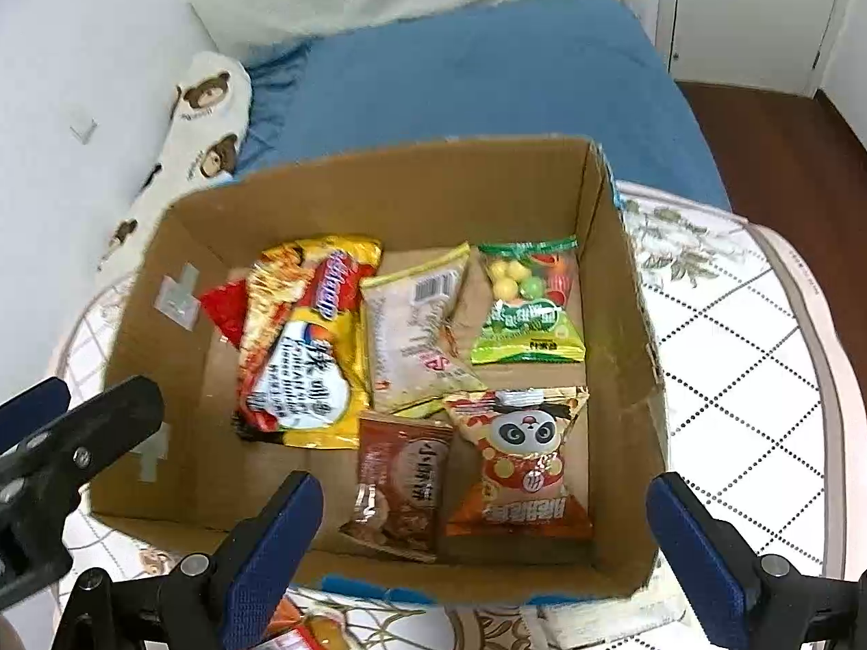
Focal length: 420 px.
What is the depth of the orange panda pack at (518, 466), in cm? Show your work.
True size: about 8.2 cm
Edge pixels: (517, 390), (519, 532)
Size in the image = sqrt((519 - 517)^2 + (532 - 390)^2) = 142 px
Depth = focal length * true size / size in the image = 420 * 8.2 / 142 = 24.3 cm
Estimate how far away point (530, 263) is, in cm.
27.7
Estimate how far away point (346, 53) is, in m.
1.013
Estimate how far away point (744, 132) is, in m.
1.247
